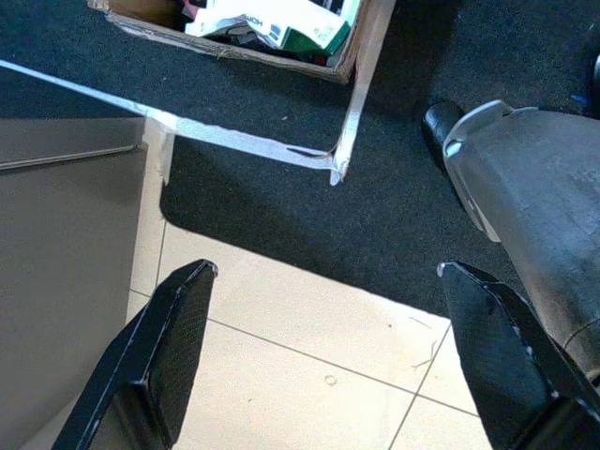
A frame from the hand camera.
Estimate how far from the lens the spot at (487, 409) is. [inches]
Depth: 3.3 in.
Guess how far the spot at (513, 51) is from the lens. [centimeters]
About 54.5 cm.
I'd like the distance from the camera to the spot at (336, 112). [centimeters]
About 61.6 cm.
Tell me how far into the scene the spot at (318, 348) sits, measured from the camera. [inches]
That's 29.8 in.
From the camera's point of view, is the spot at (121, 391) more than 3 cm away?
yes
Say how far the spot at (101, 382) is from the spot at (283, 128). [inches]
Roughly 23.8 in.
